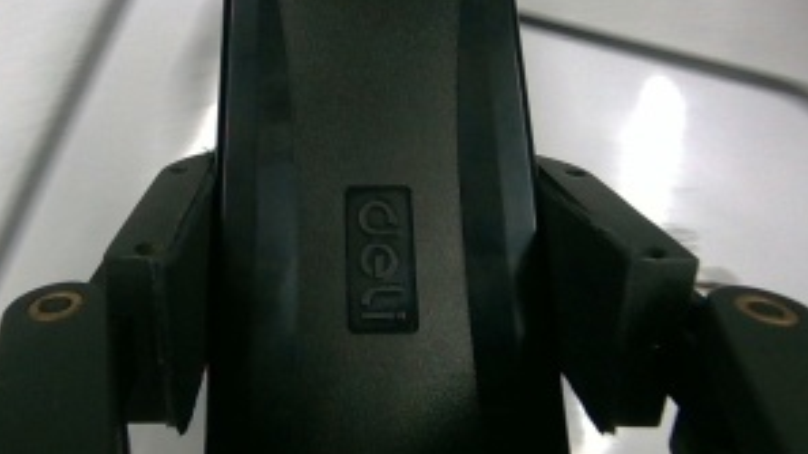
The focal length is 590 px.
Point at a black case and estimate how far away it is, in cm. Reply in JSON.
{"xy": [384, 373], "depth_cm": 7.6}
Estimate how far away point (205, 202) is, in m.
0.082
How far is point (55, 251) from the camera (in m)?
0.127
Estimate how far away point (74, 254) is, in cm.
12.7
